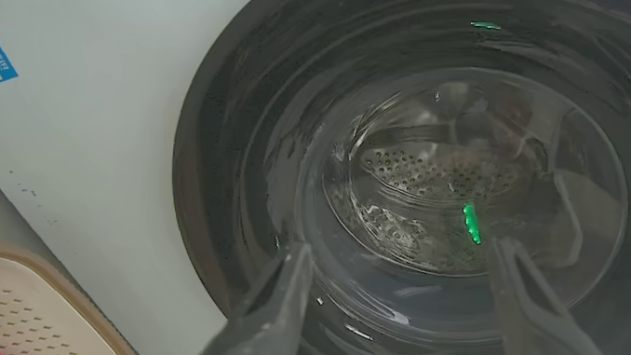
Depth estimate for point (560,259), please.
428 millimeters
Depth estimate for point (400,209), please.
480 millimeters
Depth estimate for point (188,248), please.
473 millimeters
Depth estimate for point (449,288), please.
509 millimeters
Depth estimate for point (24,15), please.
451 millimeters
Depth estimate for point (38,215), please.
573 millimeters
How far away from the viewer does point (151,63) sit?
434 millimeters
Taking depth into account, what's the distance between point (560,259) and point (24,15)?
542 millimeters
